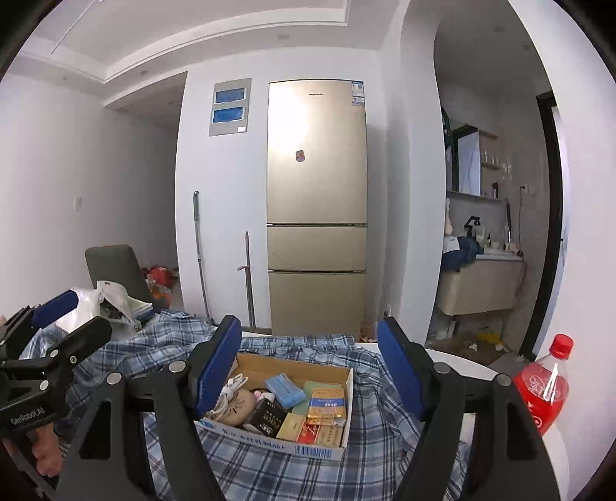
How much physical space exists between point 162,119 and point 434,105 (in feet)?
11.087

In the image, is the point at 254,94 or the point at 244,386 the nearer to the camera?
the point at 244,386

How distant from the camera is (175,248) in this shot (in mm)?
3401

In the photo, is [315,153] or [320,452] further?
[315,153]

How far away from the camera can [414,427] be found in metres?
0.247

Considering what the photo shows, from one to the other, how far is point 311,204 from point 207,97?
55.80 inches

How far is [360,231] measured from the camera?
119.7 centimetres

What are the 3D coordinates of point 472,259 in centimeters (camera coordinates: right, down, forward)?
(102.7, 1.7, 120.6)

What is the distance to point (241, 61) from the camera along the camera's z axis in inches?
56.81

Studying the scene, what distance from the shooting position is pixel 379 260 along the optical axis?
1.750 meters

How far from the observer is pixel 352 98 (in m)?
1.046

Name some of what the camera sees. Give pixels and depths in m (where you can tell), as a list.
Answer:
- red soda bottle (546,384)
- chair (116,269): 0.881 m
- open cardboard box (348,388): 0.368 m
- white table (561,457)

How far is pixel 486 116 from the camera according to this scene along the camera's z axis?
1384 mm

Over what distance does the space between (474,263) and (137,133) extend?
3900 mm

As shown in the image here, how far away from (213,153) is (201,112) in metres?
0.427

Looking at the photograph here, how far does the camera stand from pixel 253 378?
41.4 centimetres

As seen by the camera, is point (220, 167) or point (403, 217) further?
point (220, 167)

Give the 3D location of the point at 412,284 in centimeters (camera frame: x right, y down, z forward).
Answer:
(63.3, 16.2, 131.8)
